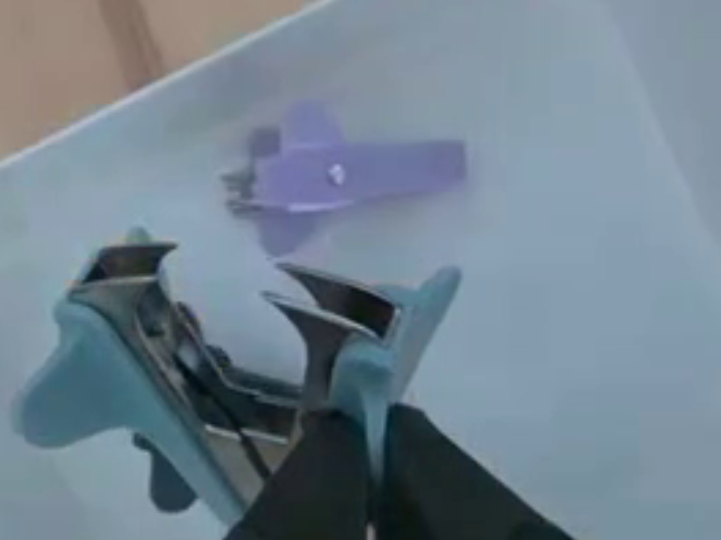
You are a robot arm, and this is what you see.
The camera sees the white bin at pixel column 700, row 209 at a depth of 226 mm.
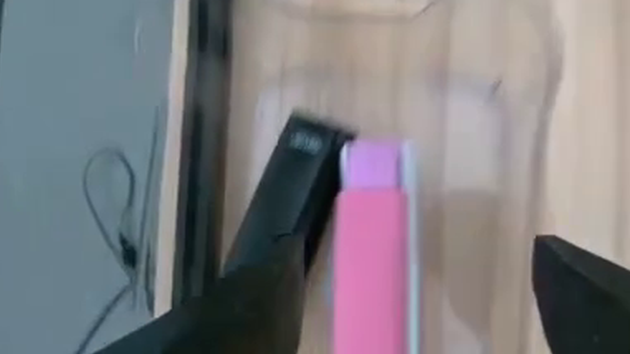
The camera sees the pink stapler at pixel column 374, row 283 at a depth of 230 mm.
